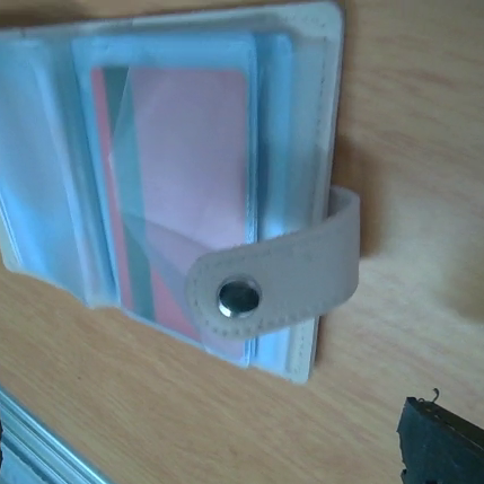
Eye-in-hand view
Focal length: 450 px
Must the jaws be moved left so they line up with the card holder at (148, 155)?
yes

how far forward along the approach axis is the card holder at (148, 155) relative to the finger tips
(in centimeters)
6.0 centimeters

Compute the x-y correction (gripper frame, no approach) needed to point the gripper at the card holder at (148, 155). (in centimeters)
1.5 centimeters left, 4.5 centimeters up

